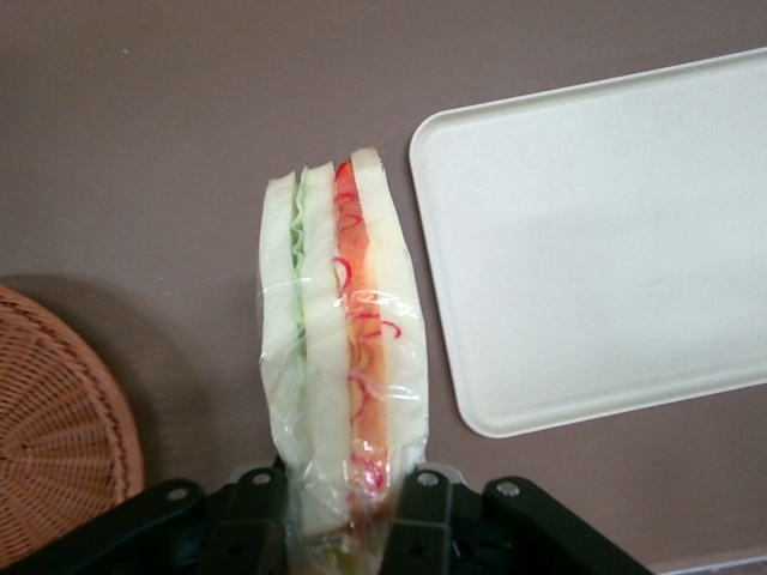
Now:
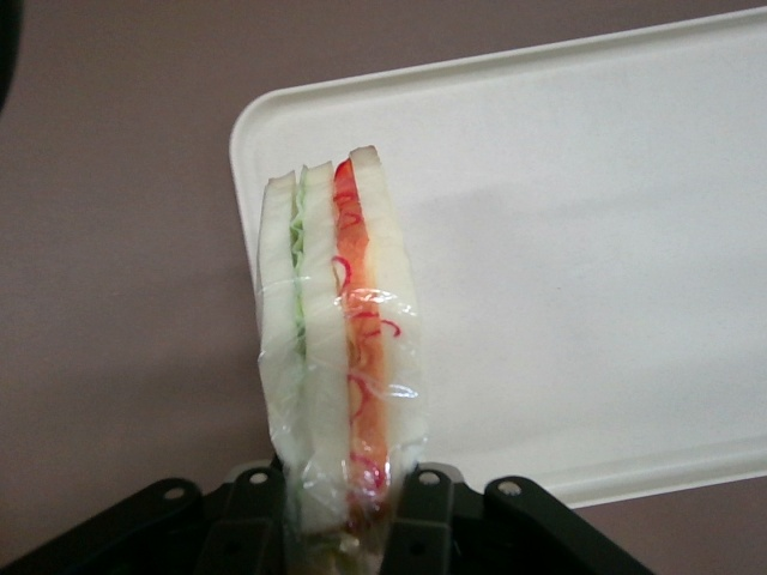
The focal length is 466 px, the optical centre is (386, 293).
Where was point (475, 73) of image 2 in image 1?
[578, 95]
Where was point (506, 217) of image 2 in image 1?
[602, 197]
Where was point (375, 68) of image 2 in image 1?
[506, 93]
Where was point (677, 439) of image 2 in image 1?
[728, 355]
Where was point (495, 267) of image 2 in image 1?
[595, 233]
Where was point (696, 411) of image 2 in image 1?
[742, 334]
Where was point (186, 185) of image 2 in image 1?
hidden
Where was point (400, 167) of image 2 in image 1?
[526, 163]
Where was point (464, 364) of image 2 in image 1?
[574, 304]
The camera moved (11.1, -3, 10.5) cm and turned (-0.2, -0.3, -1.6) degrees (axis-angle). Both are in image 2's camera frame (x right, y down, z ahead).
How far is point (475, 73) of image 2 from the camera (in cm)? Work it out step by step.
In image 1: (578, 95)
Lens distortion: small
Corrected for the turn = (578, 95) rotated by (0.2, 0.3, 1.6) degrees = (587, 98)
Parallax in x = 587 - 475 = 112 px
Pixels from centre = 587 - 386 = 201 px
Depth = (focal length · move right - pixels from centre · move ahead) / parallax = (466 · 11.1 - 201 · 10.5) / 112 = (5172.6 - 2110.5) / 112 = 3062.1 / 112 = 27.3 cm
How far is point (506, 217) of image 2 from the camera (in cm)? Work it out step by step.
In image 1: (602, 197)
Lens distortion: small
Corrected for the turn = (602, 197) rotated by (0.2, 0.3, 1.6) degrees = (608, 201)
Parallax in x = 608 - 506 = 102 px
Pixels from centre = 608 - 386 = 222 px
Depth = (focal length · move right - pixels from centre · move ahead) / parallax = (466 · 11.1 - 222 · 10.5) / 102 = (5172.6 - 2331) / 102 = 2841.6 / 102 = 27.9 cm
